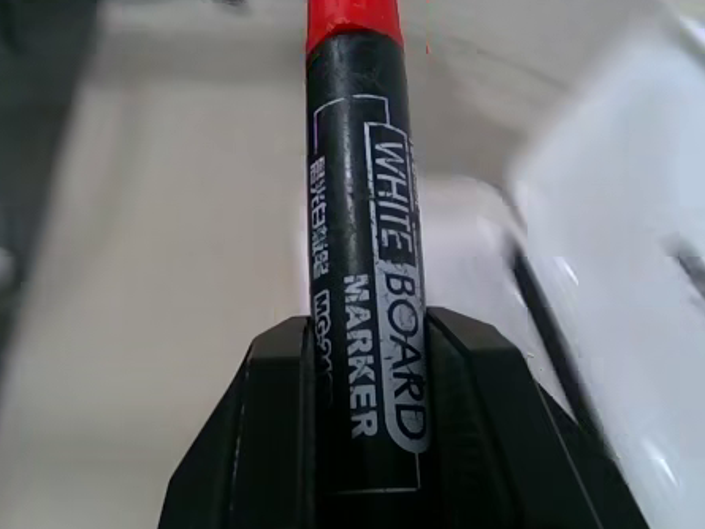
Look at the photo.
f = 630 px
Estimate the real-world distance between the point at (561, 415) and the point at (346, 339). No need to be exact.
3 cm

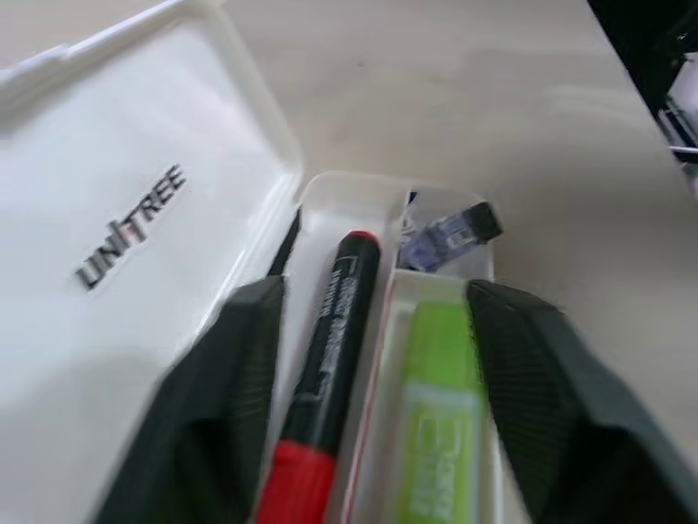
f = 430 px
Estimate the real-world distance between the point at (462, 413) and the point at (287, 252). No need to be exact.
10 cm

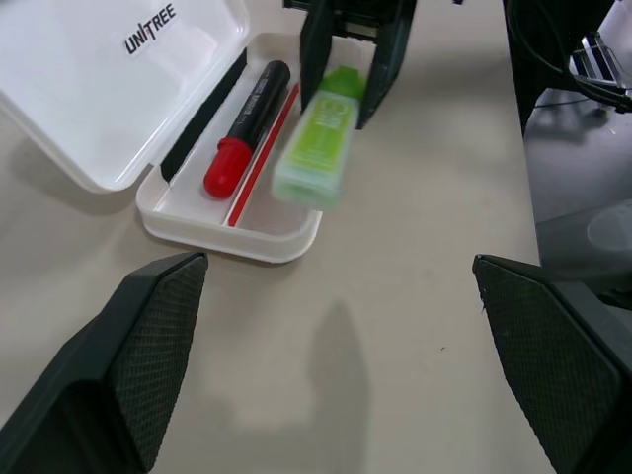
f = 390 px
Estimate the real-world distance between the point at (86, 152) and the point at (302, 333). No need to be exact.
13 cm

